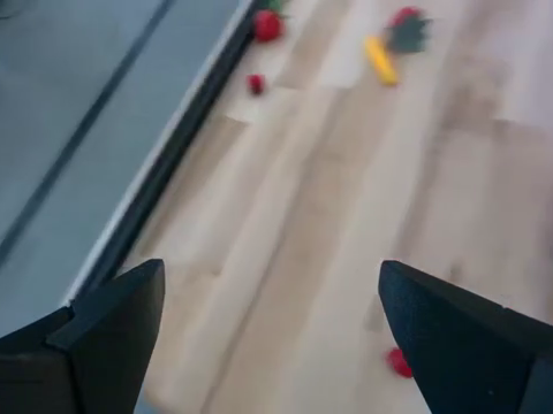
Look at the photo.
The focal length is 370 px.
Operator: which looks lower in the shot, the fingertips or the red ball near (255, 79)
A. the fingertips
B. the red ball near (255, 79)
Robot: A. the fingertips
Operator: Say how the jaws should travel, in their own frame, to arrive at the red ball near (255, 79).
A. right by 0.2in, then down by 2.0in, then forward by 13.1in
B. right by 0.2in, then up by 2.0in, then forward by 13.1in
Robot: B. right by 0.2in, then up by 2.0in, then forward by 13.1in
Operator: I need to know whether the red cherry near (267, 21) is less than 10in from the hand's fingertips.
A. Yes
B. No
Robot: B. No
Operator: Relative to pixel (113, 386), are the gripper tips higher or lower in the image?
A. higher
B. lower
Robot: A. higher
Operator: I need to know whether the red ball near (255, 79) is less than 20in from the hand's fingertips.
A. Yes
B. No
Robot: A. Yes
